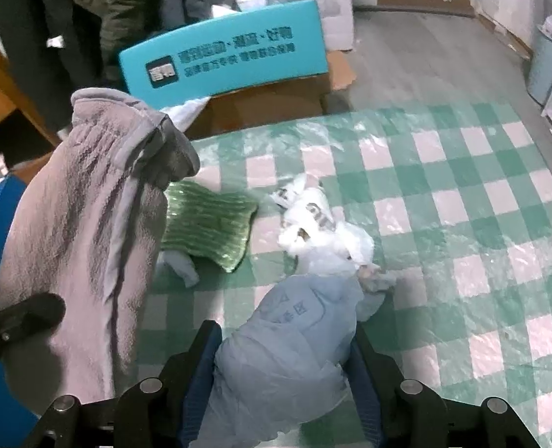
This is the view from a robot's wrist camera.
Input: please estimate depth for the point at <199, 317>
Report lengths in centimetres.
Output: Roughly 25.9 centimeters
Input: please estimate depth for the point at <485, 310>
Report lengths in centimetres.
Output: Roughly 20.2 centimeters
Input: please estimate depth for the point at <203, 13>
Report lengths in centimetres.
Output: Roughly 40.4 centimeters
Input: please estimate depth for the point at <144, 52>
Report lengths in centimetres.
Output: Roughly 41.7 centimeters
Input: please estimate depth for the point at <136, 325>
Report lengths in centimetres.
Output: Roughly 14.8 centimeters
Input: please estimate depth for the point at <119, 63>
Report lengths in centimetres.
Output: Roughly 43.1 centimeters
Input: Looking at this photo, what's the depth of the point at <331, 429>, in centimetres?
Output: Roughly 18.6 centimeters
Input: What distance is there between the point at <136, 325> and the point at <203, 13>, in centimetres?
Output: Roughly 48.3 centimeters
